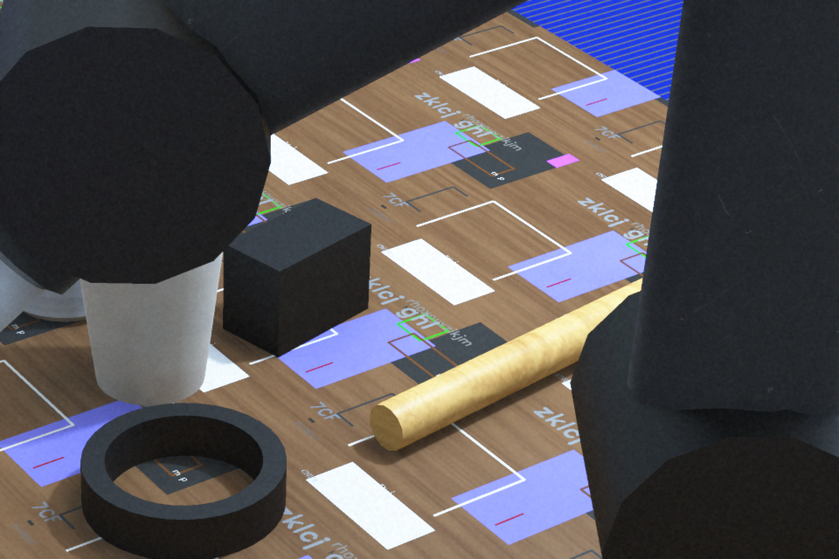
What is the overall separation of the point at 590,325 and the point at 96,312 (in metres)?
0.260

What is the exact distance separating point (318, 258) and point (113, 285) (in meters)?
0.129

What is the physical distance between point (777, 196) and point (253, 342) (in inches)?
21.86

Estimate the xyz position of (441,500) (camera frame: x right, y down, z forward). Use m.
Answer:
(0.011, 0.108, 1.291)

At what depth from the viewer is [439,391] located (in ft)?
4.363

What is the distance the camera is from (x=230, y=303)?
140.6 cm

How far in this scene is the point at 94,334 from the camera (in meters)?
1.341

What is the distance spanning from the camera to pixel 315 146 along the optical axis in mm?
1603

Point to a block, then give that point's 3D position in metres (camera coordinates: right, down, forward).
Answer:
(296,277), at (-0.064, -0.001, 1.382)

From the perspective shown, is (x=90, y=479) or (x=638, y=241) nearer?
(x=90, y=479)

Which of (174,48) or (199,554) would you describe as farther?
(199,554)

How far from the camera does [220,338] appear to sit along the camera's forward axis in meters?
1.410

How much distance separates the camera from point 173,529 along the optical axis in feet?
4.036

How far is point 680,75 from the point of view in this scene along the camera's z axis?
908mm

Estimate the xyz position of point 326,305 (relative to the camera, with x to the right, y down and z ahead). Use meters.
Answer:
(-0.050, 0.014, 1.412)

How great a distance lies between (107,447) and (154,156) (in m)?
0.375

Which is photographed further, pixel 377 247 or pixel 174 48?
pixel 377 247

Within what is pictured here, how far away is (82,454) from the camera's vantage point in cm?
126.9
